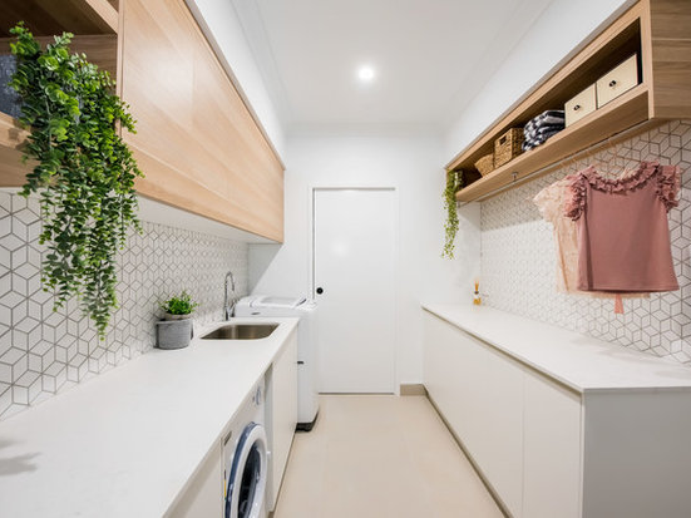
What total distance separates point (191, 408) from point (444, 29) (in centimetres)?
220

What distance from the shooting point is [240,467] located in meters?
1.01

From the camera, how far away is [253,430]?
3.83 ft

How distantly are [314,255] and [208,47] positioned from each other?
2.06 metres

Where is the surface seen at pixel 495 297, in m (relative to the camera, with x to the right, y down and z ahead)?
(1.31, 0.34, 2.86)

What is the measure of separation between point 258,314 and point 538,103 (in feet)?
7.23

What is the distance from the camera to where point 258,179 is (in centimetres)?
211

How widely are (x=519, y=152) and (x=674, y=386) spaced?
1.44 metres

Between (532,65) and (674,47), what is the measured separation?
0.70 metres

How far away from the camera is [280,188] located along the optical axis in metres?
2.94

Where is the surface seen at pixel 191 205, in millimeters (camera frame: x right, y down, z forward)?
(-544, -190, 1112)

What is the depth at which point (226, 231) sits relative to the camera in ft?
6.35

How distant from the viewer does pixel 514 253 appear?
8.35 feet

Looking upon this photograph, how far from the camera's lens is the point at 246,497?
1.30 meters

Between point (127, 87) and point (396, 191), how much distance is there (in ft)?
8.56

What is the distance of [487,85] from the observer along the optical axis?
2.32m

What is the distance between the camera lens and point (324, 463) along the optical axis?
204cm

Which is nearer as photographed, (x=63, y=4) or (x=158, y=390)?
(x=63, y=4)

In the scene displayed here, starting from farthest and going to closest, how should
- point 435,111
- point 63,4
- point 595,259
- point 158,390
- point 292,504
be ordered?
point 435,111
point 292,504
point 595,259
point 158,390
point 63,4

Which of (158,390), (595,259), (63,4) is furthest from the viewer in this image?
(595,259)

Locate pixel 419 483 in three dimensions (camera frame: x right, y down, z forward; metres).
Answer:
(0.42, 1.29, 1.86)

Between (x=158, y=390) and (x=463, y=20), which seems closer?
(x=158, y=390)

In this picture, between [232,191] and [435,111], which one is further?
[435,111]
